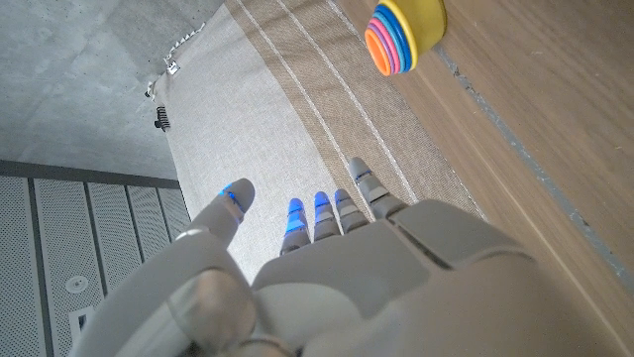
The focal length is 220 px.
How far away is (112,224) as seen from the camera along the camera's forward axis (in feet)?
3.947

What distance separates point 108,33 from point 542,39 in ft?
3.810

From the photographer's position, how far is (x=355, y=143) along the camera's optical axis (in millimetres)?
617

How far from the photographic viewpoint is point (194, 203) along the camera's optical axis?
83.5cm

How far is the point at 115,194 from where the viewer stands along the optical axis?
1274 millimetres

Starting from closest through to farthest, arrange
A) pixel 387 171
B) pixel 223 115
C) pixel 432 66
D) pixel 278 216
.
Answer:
pixel 432 66
pixel 387 171
pixel 278 216
pixel 223 115

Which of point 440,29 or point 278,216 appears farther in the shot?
point 278,216

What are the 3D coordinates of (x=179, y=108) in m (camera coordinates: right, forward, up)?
(-0.547, 0.917, 0.285)

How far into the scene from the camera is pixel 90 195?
1.179 m

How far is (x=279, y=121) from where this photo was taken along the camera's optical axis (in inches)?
28.47

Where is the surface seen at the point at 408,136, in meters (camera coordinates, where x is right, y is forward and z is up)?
(0.244, 0.562, 0.110)

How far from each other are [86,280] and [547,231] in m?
1.579

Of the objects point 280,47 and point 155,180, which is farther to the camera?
point 155,180

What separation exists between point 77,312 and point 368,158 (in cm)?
134.7

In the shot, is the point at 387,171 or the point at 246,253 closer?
the point at 387,171

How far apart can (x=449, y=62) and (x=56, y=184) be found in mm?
1647

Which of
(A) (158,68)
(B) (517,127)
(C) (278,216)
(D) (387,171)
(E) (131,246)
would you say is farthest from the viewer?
(E) (131,246)

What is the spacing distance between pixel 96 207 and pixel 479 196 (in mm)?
1651

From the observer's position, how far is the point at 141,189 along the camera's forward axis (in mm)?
1398

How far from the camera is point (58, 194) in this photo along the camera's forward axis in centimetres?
108.2

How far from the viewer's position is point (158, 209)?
1430 mm

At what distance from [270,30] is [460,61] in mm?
702

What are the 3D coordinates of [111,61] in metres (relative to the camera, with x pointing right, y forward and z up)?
(-0.780, 0.863, 0.434)
